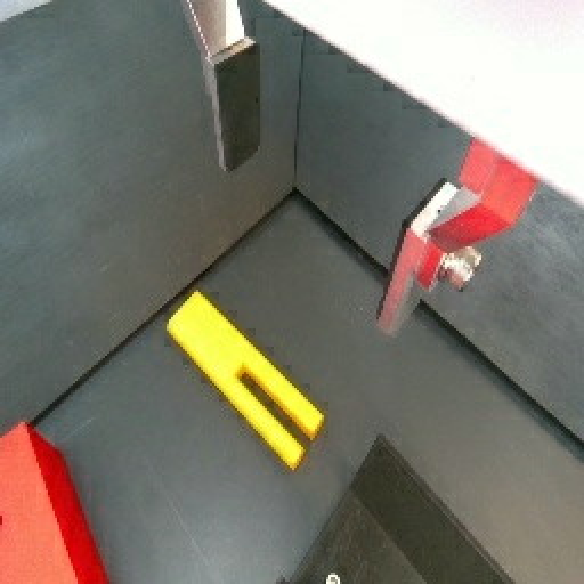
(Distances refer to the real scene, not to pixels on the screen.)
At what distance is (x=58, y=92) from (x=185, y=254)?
0.145m

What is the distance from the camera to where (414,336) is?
1.096ft

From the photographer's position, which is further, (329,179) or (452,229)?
(329,179)

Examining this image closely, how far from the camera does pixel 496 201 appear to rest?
0.298ft

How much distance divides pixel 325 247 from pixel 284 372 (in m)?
0.120

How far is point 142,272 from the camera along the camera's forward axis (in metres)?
0.333

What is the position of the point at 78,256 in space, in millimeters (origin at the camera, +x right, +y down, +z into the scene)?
(-178, -25, 305)

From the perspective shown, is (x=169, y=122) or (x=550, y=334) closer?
(x=550, y=334)

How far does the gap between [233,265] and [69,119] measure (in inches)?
6.82

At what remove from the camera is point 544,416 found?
0.976ft

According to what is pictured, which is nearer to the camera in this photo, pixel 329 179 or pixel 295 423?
pixel 295 423

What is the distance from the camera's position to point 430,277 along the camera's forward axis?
0.373 ft

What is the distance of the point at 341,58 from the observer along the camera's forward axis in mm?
390

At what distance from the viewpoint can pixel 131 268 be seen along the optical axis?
0.328 metres

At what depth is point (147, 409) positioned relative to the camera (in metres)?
0.304

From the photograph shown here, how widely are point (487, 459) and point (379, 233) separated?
0.585 feet

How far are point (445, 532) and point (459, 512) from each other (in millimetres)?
44

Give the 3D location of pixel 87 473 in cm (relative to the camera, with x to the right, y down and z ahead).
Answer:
(-15.6, 10.6, 28.0)

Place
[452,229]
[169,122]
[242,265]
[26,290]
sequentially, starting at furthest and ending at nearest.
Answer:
[242,265], [169,122], [26,290], [452,229]

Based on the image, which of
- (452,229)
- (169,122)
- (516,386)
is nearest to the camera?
(452,229)

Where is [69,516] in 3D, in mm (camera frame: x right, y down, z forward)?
(-147, 113, 241)

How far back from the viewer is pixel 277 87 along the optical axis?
396 millimetres

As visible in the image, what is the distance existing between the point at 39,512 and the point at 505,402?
35.3 cm
